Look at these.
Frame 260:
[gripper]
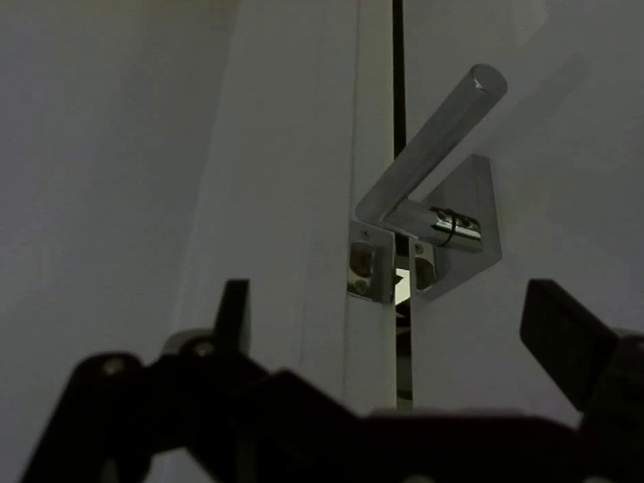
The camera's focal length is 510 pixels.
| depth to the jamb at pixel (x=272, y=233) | 13 inches |
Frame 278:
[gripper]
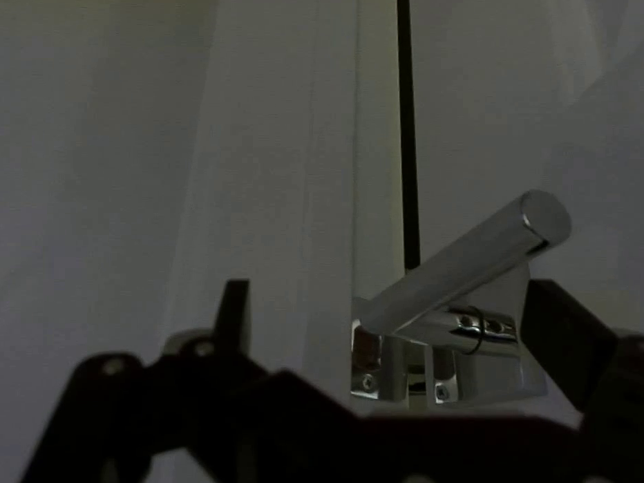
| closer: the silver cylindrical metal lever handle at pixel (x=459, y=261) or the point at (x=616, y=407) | the point at (x=616, y=407) |
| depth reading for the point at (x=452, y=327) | 10 inches |
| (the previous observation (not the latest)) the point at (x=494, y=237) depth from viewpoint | 12 inches |
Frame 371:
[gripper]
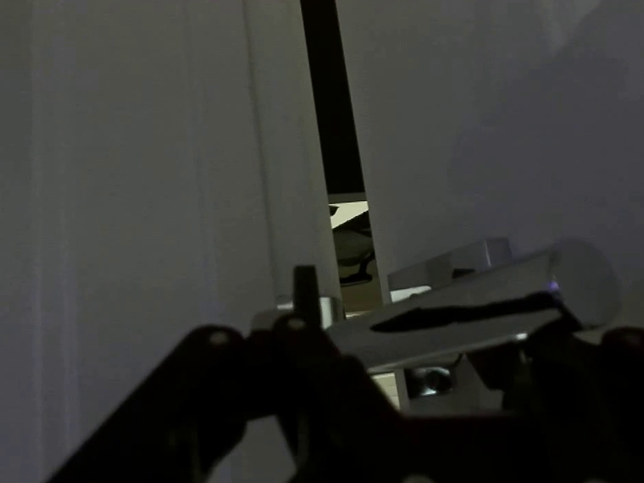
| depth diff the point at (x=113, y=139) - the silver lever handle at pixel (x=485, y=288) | 4 inches |
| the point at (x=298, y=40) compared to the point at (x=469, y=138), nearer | the point at (x=469, y=138) |
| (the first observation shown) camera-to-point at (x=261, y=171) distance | 14 inches |
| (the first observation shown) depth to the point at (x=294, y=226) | 13 inches |
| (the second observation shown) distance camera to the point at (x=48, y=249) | 10 inches |
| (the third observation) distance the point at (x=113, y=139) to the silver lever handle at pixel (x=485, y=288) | 7 inches |
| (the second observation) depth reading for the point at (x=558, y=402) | 10 inches |
